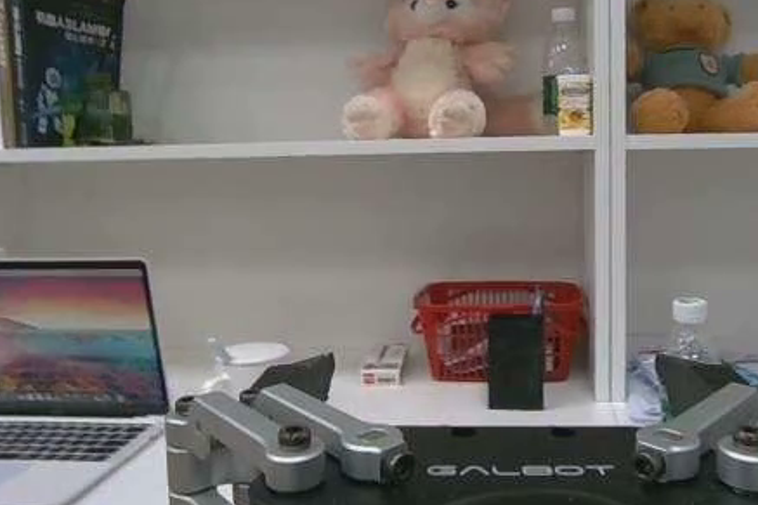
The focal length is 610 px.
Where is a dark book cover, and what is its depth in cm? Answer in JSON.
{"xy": [68, 23], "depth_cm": 87.7}
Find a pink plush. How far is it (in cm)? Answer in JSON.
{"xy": [427, 89], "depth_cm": 81.1}
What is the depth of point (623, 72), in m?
0.72
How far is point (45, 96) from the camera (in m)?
0.85
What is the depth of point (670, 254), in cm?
93.4
